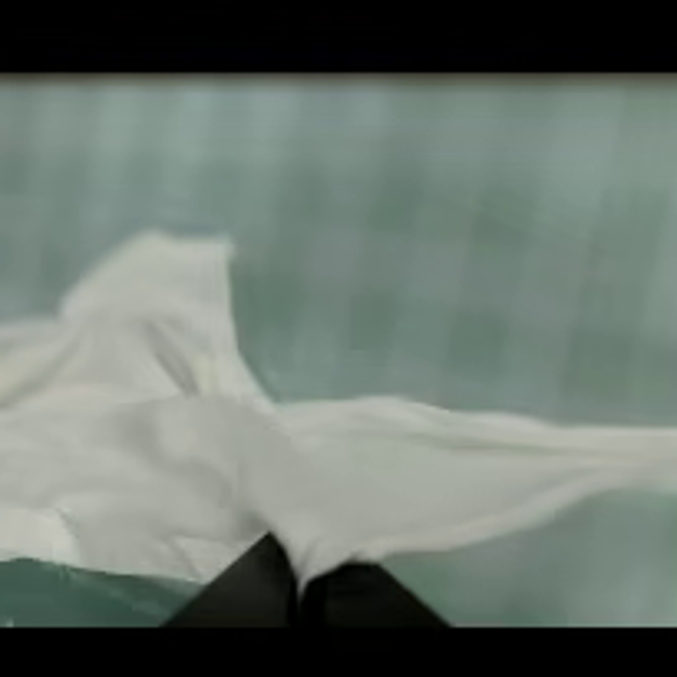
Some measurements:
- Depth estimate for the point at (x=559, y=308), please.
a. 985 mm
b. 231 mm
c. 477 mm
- c
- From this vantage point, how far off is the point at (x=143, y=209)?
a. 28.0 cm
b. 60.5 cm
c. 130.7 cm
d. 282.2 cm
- b
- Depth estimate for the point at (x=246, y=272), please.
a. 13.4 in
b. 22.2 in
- b
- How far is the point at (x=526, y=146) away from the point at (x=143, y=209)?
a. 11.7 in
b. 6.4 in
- a
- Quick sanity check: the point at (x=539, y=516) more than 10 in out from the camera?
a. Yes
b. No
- a
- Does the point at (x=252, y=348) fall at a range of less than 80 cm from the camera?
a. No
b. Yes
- b
